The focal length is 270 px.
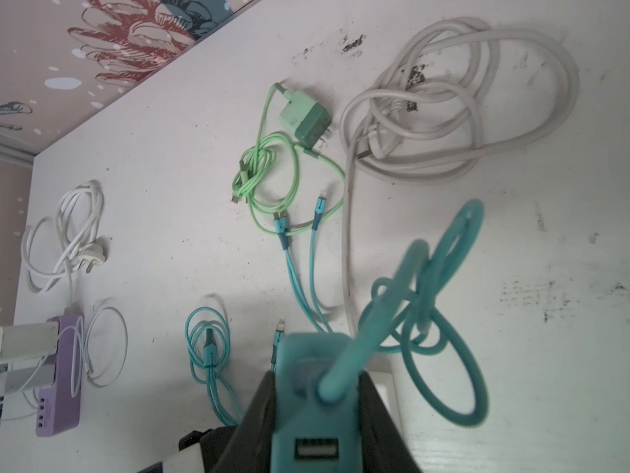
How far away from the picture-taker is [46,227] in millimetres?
550

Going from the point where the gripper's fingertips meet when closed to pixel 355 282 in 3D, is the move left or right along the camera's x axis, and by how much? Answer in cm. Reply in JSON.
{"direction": "right", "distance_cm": 4.0}

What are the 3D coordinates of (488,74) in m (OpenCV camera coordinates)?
(0.155, -0.135, 0.234)

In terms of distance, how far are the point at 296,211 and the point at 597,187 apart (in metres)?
0.253

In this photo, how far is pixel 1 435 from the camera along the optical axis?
0.499m

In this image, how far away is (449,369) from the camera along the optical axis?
0.217 metres

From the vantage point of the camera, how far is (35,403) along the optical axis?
0.467 meters

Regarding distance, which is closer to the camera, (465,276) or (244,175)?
(465,276)

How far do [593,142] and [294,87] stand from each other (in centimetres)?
29.0

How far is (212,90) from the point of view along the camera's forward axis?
0.392 meters

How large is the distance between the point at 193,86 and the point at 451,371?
0.482 metres

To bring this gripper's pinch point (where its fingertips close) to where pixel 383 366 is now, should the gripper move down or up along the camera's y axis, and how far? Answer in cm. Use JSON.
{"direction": "down", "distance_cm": 6.0}

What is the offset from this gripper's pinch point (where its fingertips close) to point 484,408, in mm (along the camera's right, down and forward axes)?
(130, 74, 108)

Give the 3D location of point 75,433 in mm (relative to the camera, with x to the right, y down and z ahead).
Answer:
(-364, 280, 409)

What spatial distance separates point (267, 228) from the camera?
314 mm

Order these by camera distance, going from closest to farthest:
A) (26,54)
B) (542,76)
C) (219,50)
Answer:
(542,76) → (219,50) → (26,54)

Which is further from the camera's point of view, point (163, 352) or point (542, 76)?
point (163, 352)

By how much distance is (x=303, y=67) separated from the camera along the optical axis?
32.6 centimetres

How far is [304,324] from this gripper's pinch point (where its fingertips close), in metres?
0.185

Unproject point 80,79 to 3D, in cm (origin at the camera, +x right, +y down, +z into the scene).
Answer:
(-45.0, -28.3, 50.8)

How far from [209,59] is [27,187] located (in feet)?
2.043

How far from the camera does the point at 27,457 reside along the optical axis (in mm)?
453

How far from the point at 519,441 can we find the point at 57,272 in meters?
0.662

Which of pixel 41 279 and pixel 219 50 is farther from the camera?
pixel 41 279

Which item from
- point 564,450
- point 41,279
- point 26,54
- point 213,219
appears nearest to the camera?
point 564,450

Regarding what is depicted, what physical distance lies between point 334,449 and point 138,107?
0.578 metres

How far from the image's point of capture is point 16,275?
61.6cm
